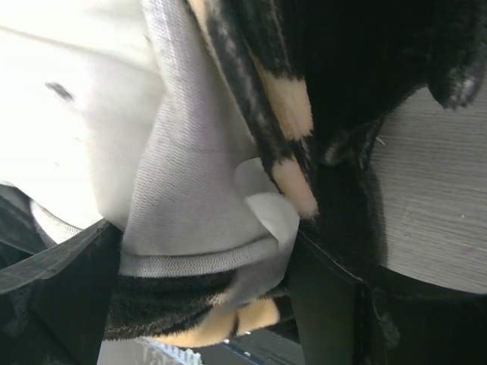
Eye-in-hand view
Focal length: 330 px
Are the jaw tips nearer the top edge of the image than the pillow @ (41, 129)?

no

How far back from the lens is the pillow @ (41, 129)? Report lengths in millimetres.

123

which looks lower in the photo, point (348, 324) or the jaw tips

point (348, 324)

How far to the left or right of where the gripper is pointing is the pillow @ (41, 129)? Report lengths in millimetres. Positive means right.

-60

